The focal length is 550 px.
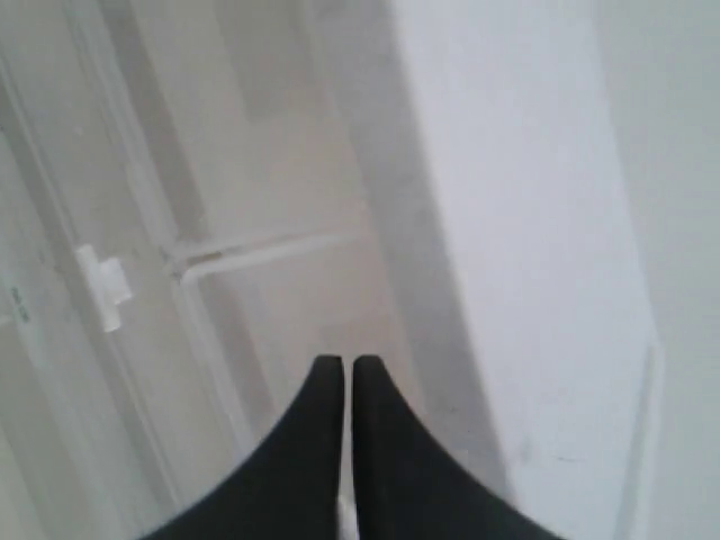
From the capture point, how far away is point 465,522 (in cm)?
6.6

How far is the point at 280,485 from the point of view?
0.07 meters

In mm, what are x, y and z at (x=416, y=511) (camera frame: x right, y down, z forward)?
(7, 32, 69)

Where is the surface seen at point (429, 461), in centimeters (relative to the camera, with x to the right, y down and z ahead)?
(1.0, 3.0, 7.8)

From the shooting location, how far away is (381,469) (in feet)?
0.25

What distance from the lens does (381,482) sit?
0.235 ft

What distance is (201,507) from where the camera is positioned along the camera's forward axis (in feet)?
0.21

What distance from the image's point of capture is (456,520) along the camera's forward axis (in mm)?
67

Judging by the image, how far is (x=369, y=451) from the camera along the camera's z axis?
3.46 inches

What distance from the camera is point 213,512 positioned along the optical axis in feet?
0.21

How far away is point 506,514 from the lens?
2.55 inches
